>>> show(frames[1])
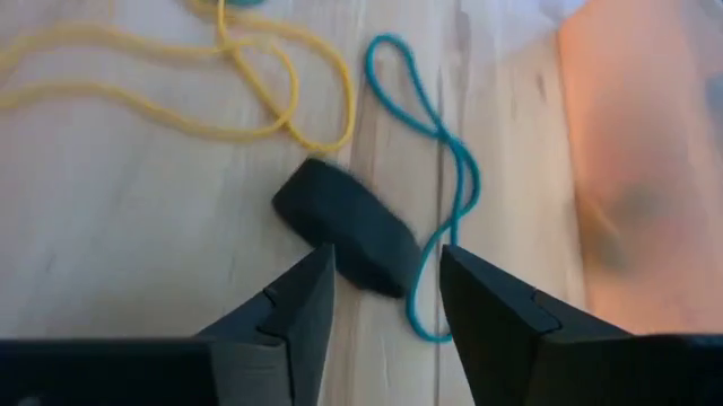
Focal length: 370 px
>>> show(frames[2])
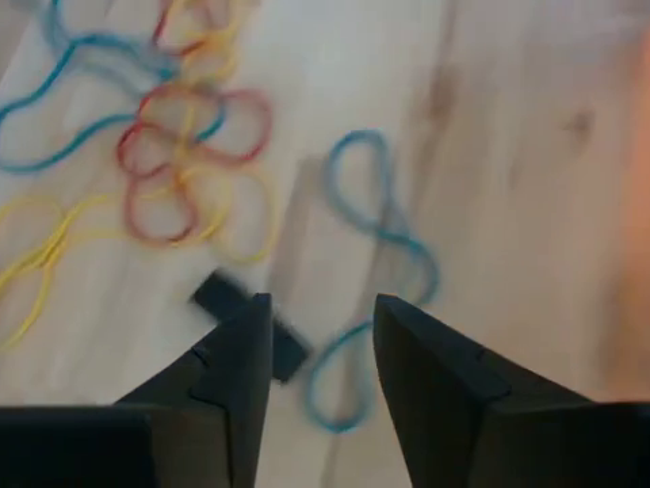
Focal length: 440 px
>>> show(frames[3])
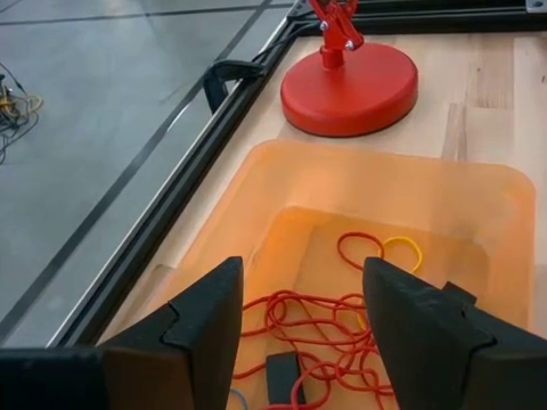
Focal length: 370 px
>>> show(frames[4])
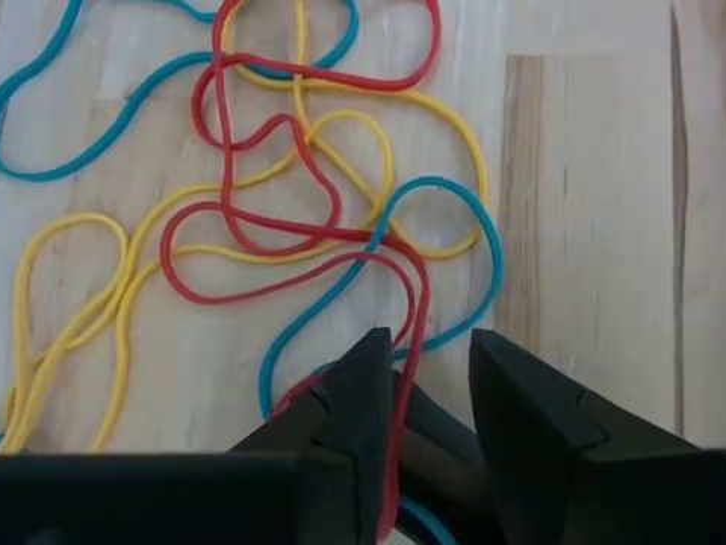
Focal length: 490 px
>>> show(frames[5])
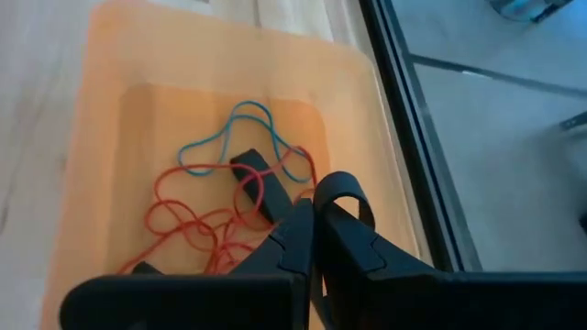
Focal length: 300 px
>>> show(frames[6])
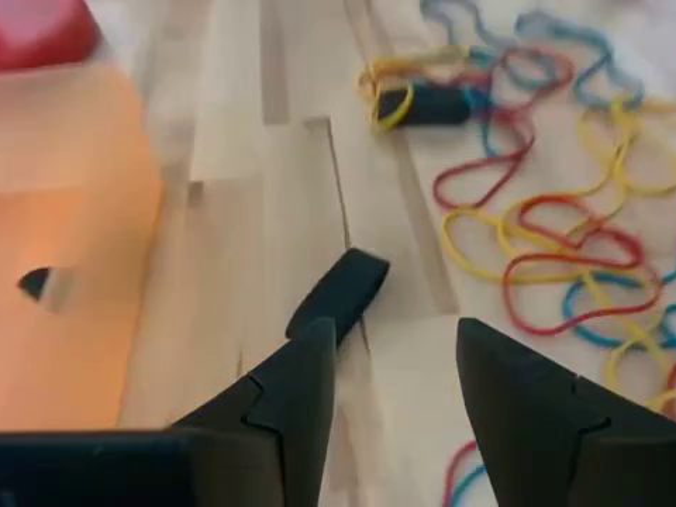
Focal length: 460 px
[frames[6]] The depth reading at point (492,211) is 9.3 inches.
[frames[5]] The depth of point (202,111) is 9.1 inches.
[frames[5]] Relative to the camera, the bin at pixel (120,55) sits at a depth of 7.7 inches.
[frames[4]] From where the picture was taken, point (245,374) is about 5.4 inches away.
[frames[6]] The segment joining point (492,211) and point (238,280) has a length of 5.3 inches.
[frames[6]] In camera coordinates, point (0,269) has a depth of 9.4 inches.
